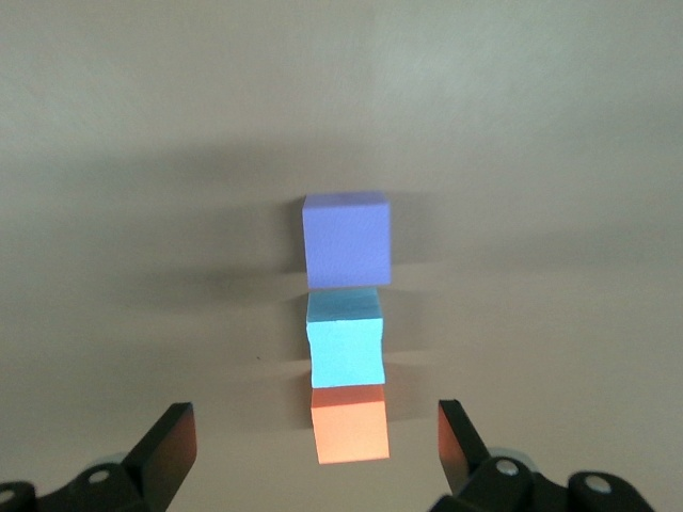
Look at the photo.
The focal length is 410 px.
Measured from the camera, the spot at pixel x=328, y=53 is 30 cm away.
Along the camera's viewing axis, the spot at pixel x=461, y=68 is 31 cm out.
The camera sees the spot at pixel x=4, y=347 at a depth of 38 cm.
